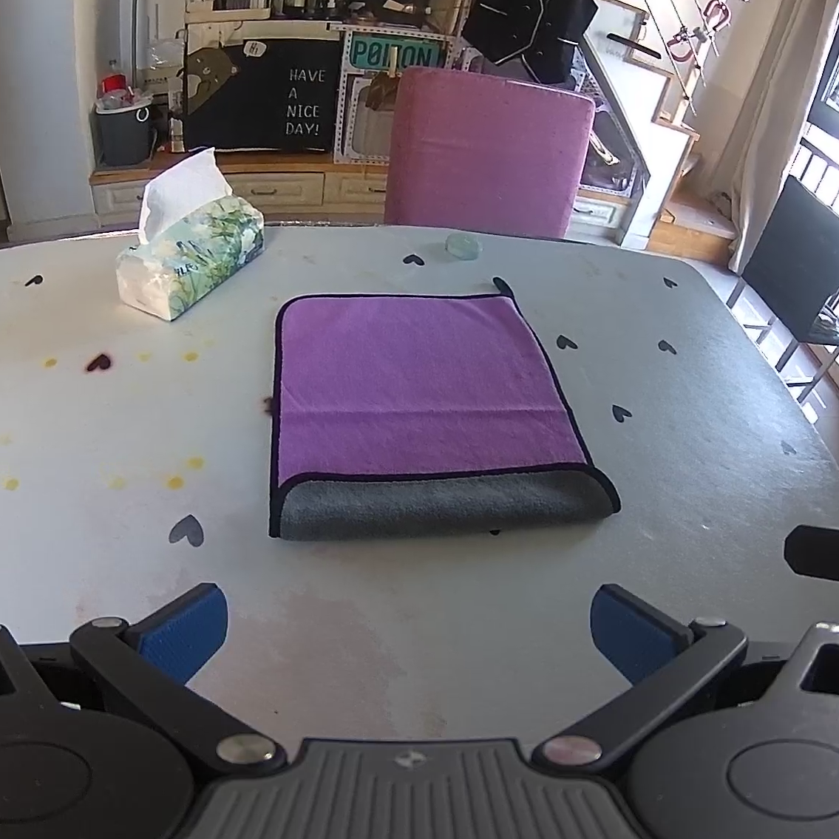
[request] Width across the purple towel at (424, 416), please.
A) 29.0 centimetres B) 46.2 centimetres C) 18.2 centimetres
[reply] A
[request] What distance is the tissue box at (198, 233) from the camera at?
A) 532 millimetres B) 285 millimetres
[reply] A
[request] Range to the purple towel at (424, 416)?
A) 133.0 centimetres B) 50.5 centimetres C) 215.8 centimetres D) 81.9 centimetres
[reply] B
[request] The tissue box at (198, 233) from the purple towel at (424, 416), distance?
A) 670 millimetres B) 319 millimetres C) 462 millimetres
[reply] B
